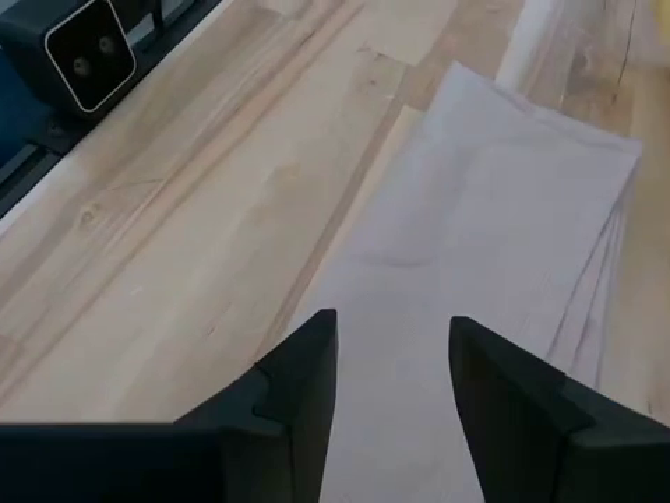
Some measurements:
Work out how far point [441, 277] is from point [324, 317]. [inches]
about 4.8 inches
Assess if point [320, 338] is at a larger distance from the camera than point [490, 48]. Reply YES or NO.
NO
Would you say point [271, 264] lies more than 6 inches from where the camera is? Reply YES or NO.
YES
What's the camera depth reading for point [441, 277], in inches?
about 8.3 inches
What's the depth of point [533, 456] in this frame, in inches?
about 2.6 inches
How far does the camera sit from point [324, 317], in inches?
about 3.9 inches
Point [3, 24]: less than 3.8 inches from camera? Reply YES or NO.
NO
